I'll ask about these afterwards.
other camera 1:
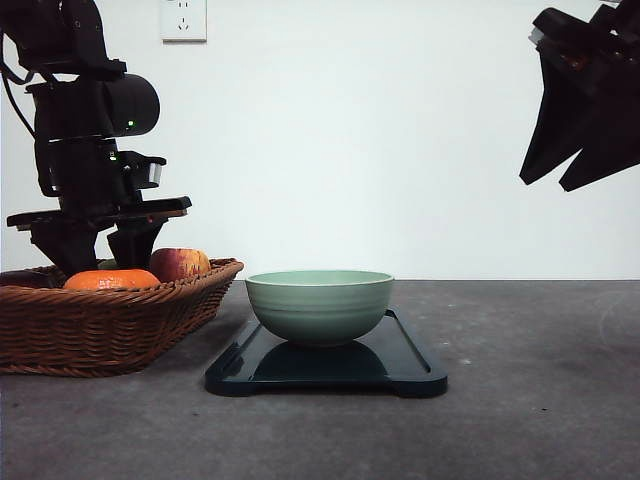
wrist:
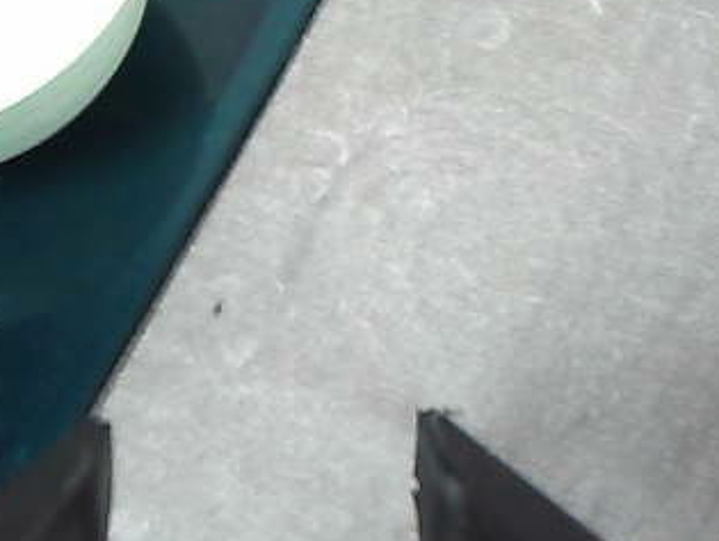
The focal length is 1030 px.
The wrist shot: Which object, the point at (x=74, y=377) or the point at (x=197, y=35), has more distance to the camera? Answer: The point at (x=197, y=35)
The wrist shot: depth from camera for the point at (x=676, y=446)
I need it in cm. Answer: 26.4 cm
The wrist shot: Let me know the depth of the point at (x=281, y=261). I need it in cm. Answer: 28.1 cm
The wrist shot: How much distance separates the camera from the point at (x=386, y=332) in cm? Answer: 27.4 cm
